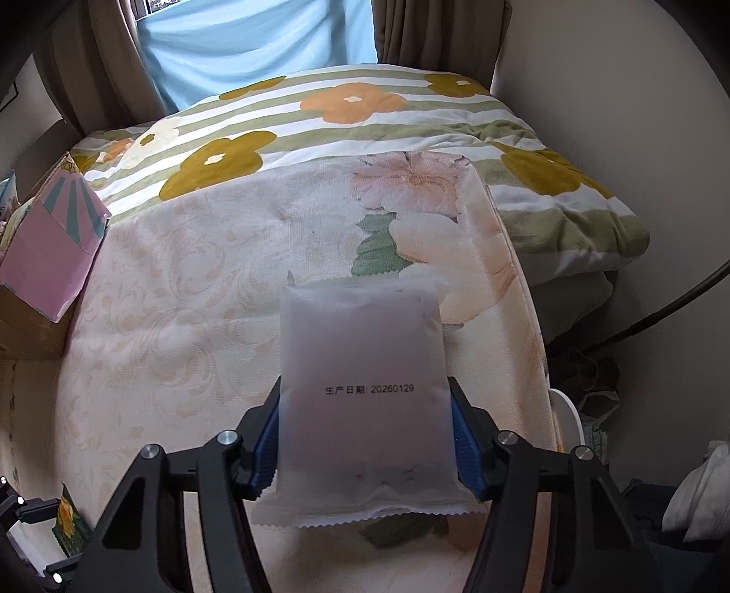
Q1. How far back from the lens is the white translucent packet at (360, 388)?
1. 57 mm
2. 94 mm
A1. 2

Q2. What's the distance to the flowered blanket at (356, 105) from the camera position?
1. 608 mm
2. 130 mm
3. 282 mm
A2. 1

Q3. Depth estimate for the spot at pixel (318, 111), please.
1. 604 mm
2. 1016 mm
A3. 1

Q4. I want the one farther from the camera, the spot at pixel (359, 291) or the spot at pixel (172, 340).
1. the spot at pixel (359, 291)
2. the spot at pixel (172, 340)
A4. 2

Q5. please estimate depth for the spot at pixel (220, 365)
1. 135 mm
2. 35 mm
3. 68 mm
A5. 1

